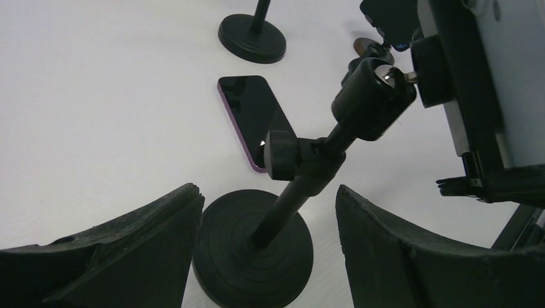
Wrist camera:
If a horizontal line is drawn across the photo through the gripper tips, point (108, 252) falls below it.
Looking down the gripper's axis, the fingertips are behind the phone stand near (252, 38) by 34 cm.
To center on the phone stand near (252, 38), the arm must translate left.
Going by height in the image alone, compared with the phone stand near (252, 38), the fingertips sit lower.
